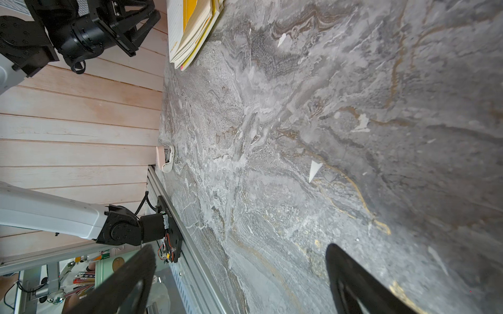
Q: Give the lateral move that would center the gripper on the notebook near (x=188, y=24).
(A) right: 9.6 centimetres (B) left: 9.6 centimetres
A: B
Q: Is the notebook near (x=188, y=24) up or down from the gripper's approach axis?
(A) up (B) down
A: A
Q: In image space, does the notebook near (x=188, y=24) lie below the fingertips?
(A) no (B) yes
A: A
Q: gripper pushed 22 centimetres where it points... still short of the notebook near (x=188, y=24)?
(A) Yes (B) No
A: A
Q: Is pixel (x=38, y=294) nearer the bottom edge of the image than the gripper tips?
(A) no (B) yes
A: B
